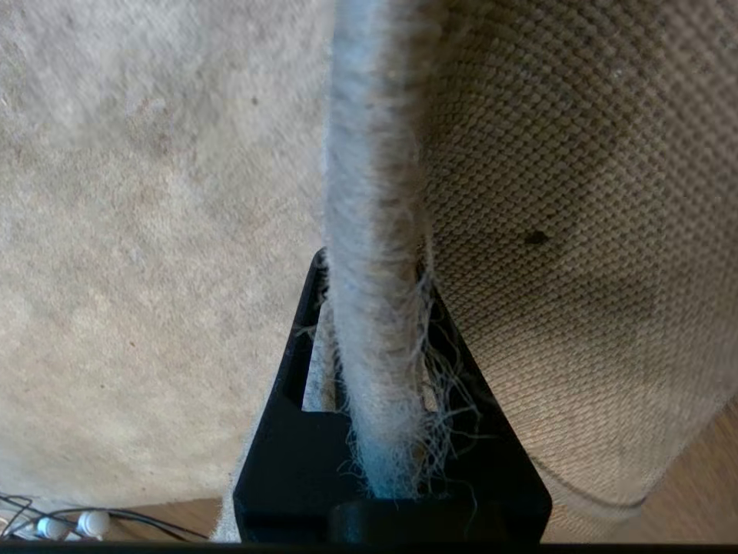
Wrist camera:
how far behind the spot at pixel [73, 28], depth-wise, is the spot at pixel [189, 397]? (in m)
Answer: The front-to-back separation from the spot at pixel [73, 28] back to the spot at pixel [189, 397] is 0.221 m.
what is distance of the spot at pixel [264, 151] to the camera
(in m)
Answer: Seen from the camera, the spot at pixel [264, 151] lies at a depth of 0.245 m.
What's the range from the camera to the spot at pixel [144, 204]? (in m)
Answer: In camera coordinates, the spot at pixel [144, 204] has a depth of 0.287 m.
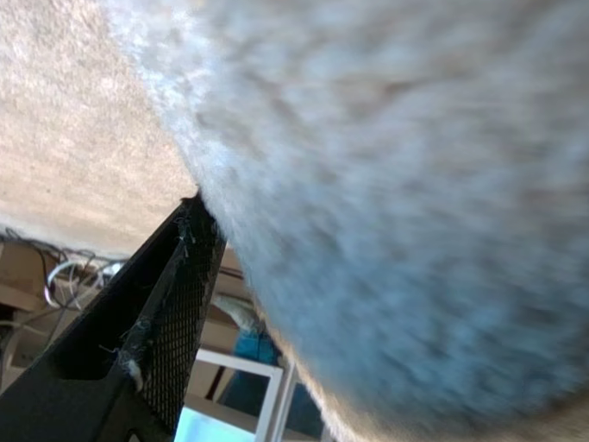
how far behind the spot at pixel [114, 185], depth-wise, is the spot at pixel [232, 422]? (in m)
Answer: The front-to-back separation from the spot at pixel [114, 185] back to the spot at pixel [232, 422] is 0.701 m.
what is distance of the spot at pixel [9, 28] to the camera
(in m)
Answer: Seen from the camera, the spot at pixel [9, 28] lies at a depth of 0.276 m.
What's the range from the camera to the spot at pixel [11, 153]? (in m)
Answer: In camera coordinates, the spot at pixel [11, 153] has a depth of 0.538 m.
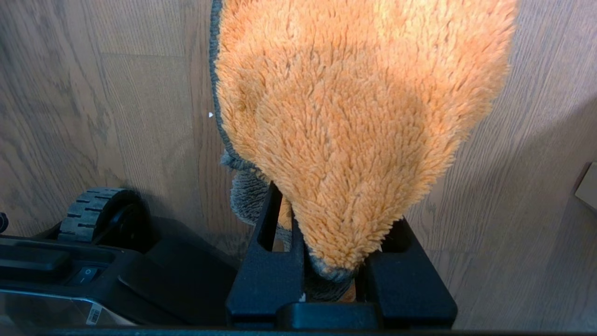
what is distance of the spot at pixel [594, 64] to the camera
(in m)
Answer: Seen from the camera, the spot at pixel [594, 64] lies at a depth of 0.368 m.
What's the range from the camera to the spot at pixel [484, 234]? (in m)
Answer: In camera coordinates, the spot at pixel [484, 234] has a depth of 0.488 m.
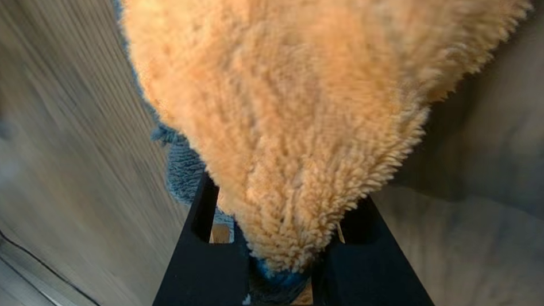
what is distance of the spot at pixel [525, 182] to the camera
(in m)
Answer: Seen from the camera, the spot at pixel [525, 182] lies at a depth of 0.110 m.
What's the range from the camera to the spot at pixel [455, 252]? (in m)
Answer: In camera coordinates, the spot at pixel [455, 252] has a depth of 0.144 m.
